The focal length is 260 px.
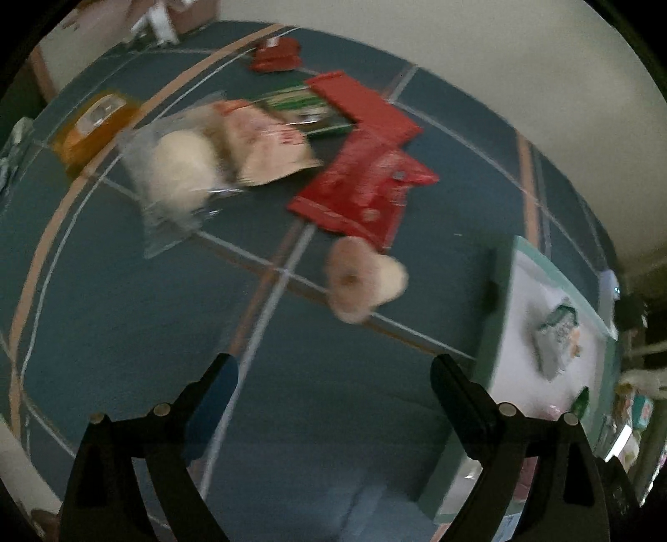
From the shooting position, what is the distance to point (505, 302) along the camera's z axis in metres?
0.15

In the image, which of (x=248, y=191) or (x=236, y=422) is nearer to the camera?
(x=236, y=422)

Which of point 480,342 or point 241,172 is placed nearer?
point 241,172

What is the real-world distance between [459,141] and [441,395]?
0.863ft

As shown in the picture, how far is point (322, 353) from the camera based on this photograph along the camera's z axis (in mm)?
148

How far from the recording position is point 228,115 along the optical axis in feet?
0.42

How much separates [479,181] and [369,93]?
0.14 meters

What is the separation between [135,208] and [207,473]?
0.19 m

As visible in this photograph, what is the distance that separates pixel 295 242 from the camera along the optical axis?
0.531 feet

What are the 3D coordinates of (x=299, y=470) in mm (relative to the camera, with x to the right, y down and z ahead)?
(-20, 113, 125)

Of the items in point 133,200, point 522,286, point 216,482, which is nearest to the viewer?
point 216,482

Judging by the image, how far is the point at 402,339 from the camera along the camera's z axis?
159 millimetres

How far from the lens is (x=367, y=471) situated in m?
0.13

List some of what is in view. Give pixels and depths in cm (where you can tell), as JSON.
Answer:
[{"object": "pale bun", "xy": [179, 175], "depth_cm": 11.6}, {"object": "blue checked tablecloth", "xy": [125, 313], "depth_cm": 12.7}, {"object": "orange packet", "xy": [92, 125]}, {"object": "pale jelly cup", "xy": [363, 284], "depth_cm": 12.8}, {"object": "tray", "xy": [500, 292], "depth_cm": 16.4}]

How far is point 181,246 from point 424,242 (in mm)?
172

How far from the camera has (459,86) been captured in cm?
26.8

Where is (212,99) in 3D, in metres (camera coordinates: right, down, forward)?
(-0.080, -0.125, 0.123)

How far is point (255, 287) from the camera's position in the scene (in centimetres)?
15.0
